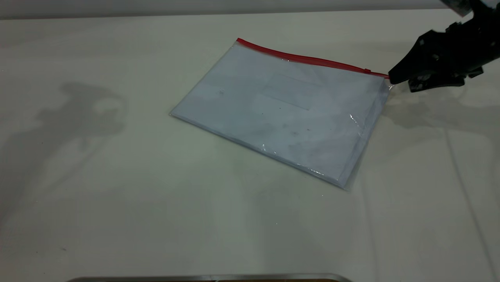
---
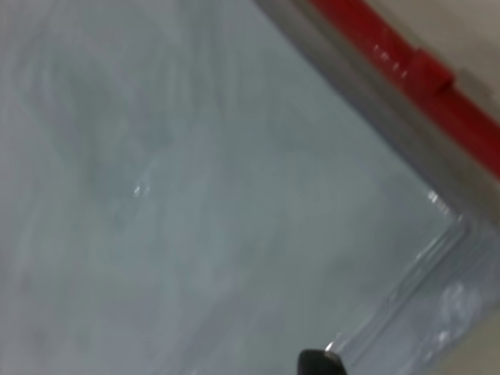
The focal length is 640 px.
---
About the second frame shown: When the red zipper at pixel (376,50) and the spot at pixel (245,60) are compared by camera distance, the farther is the spot at pixel (245,60).
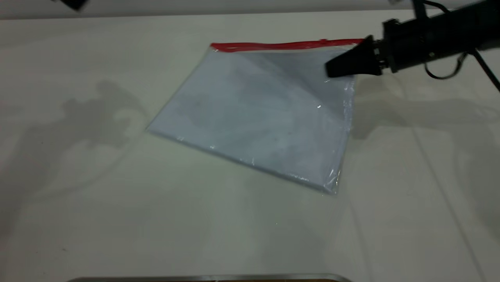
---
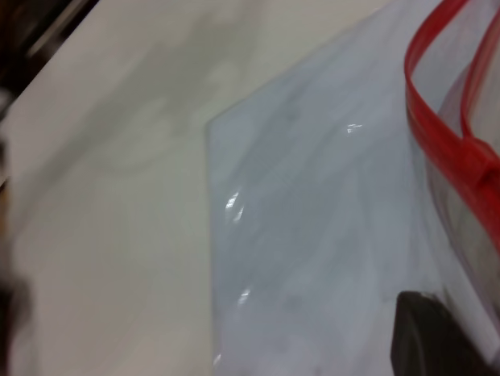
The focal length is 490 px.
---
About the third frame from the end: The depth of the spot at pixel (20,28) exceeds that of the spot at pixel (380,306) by 96 millimeters.
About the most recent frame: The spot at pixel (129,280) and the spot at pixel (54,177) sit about 225 millimeters from each other.
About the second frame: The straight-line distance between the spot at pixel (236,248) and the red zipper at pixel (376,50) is 77 millimeters.
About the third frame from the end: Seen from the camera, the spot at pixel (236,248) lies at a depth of 217 millimeters.
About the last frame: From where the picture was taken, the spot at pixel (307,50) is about 358 millimeters away.
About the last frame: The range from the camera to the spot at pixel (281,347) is 250 millimeters.
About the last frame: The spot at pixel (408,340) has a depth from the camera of 102 millimeters.
